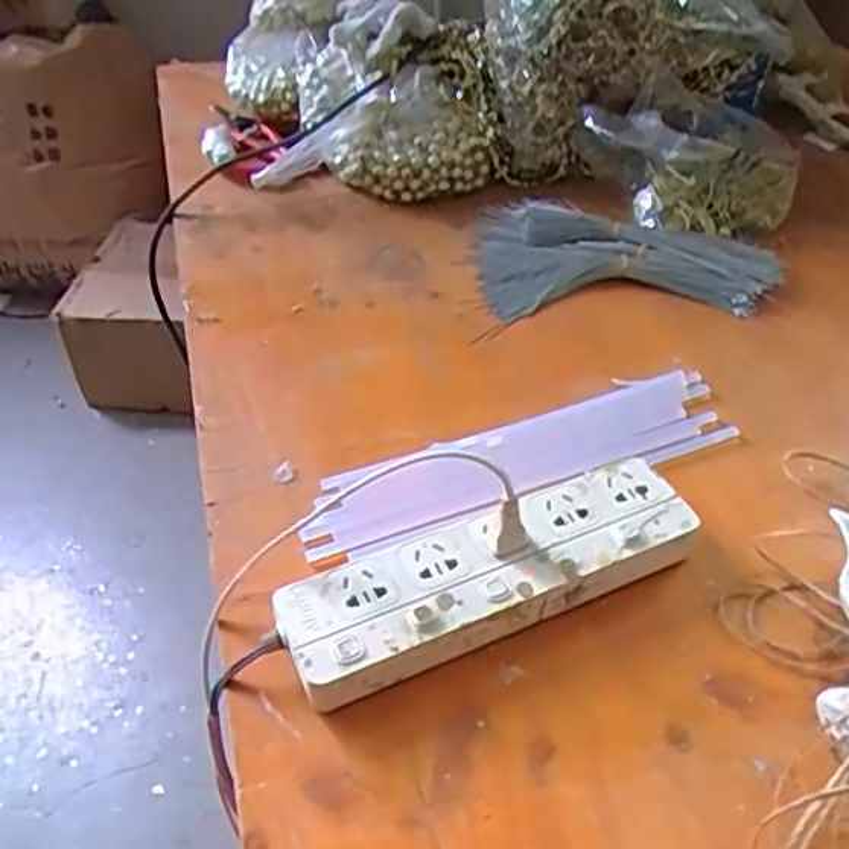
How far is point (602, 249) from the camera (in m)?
0.769
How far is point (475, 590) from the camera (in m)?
0.492
